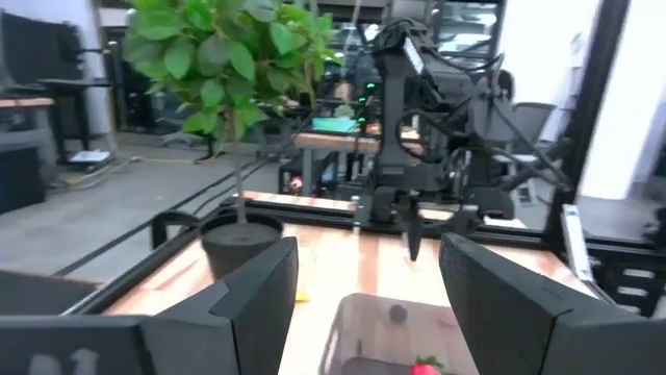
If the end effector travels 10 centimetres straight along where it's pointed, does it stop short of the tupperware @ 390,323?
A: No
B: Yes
B
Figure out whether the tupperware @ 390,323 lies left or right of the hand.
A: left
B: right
B
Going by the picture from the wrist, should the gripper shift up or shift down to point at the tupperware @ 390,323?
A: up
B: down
B
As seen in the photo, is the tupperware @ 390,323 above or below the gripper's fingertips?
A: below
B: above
A
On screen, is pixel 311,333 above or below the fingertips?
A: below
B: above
A
